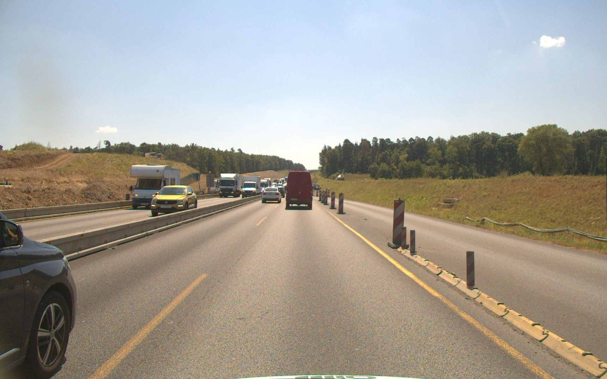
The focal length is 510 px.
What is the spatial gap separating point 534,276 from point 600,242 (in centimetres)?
764

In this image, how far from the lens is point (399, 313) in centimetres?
626

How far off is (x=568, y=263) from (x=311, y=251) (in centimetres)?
570

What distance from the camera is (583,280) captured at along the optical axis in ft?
29.0

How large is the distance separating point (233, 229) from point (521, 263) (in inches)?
419

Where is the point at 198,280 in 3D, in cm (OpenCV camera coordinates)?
(-181, 148, 838)

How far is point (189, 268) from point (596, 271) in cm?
784

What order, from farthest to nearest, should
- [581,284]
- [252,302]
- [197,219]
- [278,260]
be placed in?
[197,219], [278,260], [581,284], [252,302]

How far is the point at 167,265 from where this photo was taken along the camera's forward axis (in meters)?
10.1

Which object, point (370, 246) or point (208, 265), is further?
point (370, 246)

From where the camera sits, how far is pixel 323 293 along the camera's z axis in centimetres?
756

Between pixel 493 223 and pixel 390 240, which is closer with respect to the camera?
pixel 390 240

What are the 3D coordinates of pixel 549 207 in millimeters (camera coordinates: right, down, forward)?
(11737, 979, 24818)

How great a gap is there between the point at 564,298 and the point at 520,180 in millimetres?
27269

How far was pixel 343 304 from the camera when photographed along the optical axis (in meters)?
6.85

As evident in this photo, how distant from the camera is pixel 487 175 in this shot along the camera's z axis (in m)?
39.2

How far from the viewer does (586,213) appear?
21303mm

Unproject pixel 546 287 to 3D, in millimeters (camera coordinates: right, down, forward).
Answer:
(3815, 1538, 8173)

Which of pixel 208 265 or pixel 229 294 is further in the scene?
pixel 208 265

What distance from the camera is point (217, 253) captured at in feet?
38.8

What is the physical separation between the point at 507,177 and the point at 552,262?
2669cm

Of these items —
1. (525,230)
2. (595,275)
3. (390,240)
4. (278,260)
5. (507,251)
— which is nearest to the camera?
(595,275)

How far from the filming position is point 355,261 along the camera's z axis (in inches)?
427
